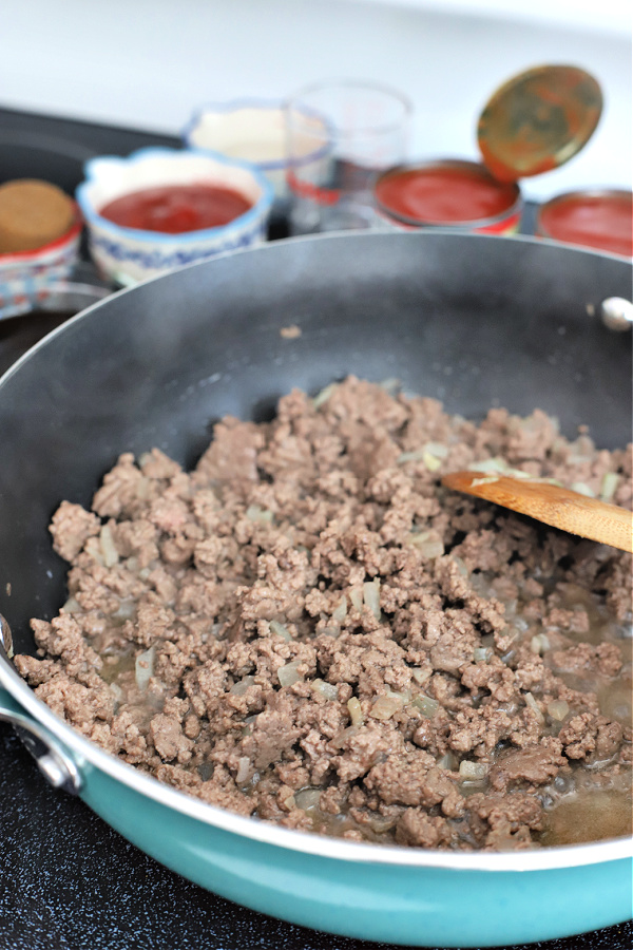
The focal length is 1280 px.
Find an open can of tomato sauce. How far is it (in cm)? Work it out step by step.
Pixel: (504, 150)
Edges: (392, 226), (597, 82)
Span in the image = √((597 − 392)² + (226 − 82)²) = 251 px
Actual span ≈ 12.4 cm
Distance from the camera = focal length × actual span / span in the image = 1280 × 12.4 / 251 = 63.2 cm
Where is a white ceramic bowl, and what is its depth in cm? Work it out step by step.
Pixel: (155, 245)
Edges: (85, 222), (271, 196)
Span in the image = √((271 − 85)² + (222 − 196)²) = 188 px
Actual span ≈ 9.6 cm
Distance from the camera = focal length × actual span / span in the image = 1280 × 9.6 / 188 = 65.4 cm
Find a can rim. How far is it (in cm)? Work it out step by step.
Pixel: (448, 166)
Edges: (373, 190), (522, 198)
Span in the image = √((522 − 373)² + (198 − 190)²) = 149 px
Actual span ≈ 7.4 cm
Distance from the camera = focal length × actual span / span in the image = 1280 × 7.4 / 149 = 63.6 cm
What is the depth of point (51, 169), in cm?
78.7
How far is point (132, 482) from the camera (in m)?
0.562
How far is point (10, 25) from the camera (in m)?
0.800
